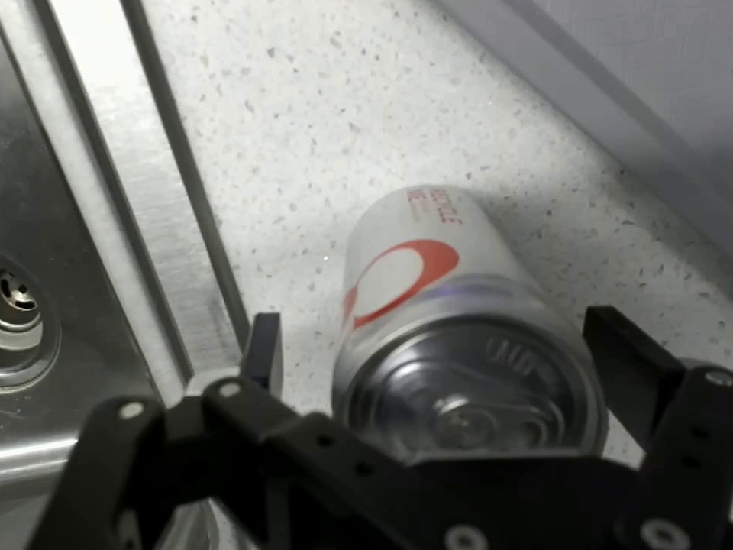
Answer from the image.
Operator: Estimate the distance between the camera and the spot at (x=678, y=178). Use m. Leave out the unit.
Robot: 0.185
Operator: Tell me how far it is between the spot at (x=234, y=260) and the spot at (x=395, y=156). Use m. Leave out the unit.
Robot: 0.073
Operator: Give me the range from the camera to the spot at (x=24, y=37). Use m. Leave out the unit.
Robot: 0.183
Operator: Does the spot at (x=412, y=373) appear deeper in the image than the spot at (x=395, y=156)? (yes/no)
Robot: No.
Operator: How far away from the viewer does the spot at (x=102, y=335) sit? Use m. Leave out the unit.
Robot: 0.376
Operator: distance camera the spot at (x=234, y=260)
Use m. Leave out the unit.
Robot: 0.213
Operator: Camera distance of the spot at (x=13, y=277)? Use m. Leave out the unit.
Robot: 0.386
